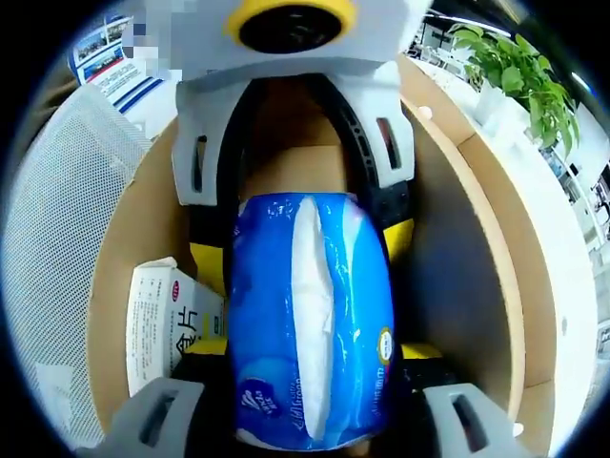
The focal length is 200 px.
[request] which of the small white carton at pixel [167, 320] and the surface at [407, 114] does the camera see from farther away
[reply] surface at [407, 114]
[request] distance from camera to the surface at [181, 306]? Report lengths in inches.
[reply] 3.1
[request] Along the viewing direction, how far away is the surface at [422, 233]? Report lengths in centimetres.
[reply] 9.9
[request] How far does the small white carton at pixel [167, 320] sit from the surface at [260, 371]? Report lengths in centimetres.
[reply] 4.7
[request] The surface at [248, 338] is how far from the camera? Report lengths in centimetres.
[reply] 7.7
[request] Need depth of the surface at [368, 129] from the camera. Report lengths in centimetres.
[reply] 7.6
